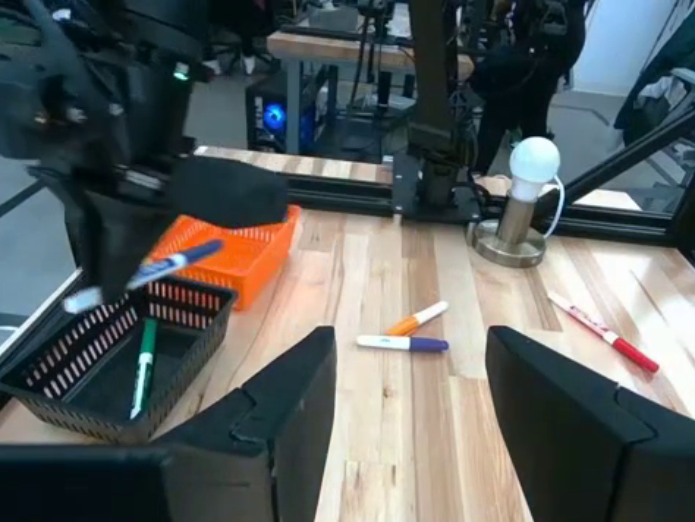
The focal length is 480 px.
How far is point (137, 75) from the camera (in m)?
0.23
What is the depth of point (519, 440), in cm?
8.9
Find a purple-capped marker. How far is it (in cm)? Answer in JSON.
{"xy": [377, 342], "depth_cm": 46.1}
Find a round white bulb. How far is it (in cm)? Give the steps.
Position in the image: (534, 159)
Opposite edges: (534, 137), (534, 200)
Apparent size = 200 - 137 = 63 px
Physical size ≈ 7.5 cm
Distance from the camera = focal length · physical size / apparent size = 480 · 7.5 / 63 = 57.1 cm
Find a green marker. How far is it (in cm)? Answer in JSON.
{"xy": [145, 358], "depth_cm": 41.3}
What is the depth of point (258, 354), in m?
0.44
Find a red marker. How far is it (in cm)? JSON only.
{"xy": [619, 343], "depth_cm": 48.8}
